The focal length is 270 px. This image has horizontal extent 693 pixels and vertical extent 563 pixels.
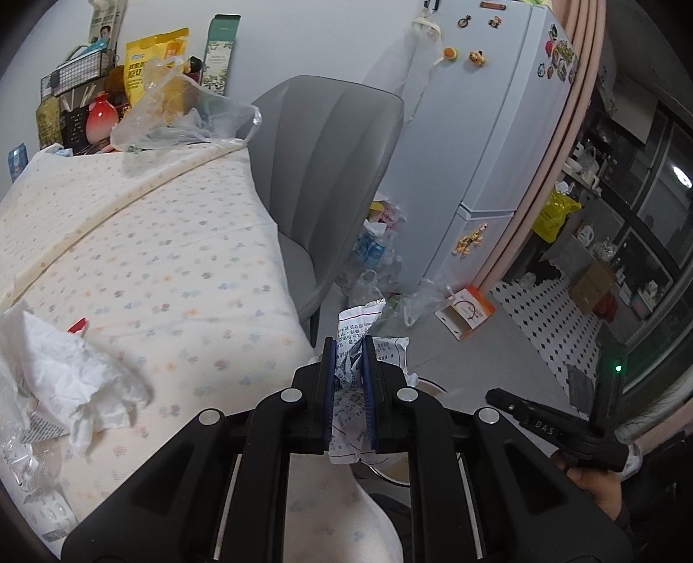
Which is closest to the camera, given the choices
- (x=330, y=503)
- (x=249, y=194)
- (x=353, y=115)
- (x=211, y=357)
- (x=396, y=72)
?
(x=330, y=503)

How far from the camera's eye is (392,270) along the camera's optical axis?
1173 millimetres

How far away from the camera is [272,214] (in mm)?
760

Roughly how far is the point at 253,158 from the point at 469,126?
0.719m

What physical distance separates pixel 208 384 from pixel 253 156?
27.11 inches

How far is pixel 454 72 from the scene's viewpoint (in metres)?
0.694

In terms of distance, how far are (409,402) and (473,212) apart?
37.07 inches

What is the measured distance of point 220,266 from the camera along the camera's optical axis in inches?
8.87

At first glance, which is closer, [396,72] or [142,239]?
[142,239]

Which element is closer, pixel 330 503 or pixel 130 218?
pixel 330 503

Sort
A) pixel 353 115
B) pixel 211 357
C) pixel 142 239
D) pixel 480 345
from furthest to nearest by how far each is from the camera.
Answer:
pixel 480 345 → pixel 353 115 → pixel 142 239 → pixel 211 357

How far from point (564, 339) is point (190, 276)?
2080mm

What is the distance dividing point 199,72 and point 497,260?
1.520 m

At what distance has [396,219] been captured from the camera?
1.157 meters

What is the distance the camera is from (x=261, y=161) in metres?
0.683

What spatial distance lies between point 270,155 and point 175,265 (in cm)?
57.3

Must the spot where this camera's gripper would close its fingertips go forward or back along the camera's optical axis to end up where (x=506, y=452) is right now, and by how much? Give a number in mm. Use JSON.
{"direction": "back", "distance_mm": 79}

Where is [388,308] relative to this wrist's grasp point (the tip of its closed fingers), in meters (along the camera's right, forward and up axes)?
(0.162, 0.889, -0.084)

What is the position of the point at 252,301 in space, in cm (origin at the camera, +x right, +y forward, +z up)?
(-7.6, 20.7, -2.0)

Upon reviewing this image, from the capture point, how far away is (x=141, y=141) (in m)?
0.261

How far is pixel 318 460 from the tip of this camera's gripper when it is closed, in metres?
0.078

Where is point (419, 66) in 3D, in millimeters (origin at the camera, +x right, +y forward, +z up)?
(295, 795, 849)

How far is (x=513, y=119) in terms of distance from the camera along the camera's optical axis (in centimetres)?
60.2

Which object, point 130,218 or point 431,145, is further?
point 431,145

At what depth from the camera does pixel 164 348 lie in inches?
6.13

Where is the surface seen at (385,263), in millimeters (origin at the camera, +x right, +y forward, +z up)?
(161, 1095, 60)

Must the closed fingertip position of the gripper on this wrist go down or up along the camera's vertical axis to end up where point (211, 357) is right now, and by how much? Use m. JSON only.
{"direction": "down", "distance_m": 0.021}
